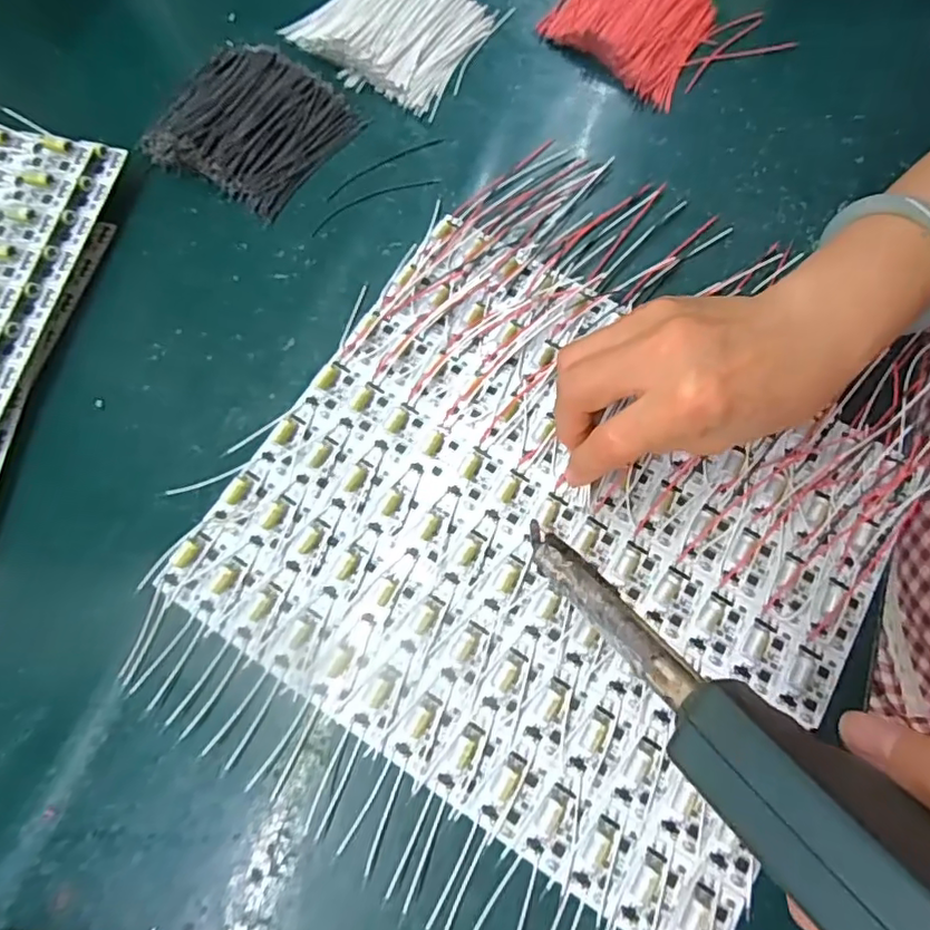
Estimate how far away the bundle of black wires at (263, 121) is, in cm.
37.0
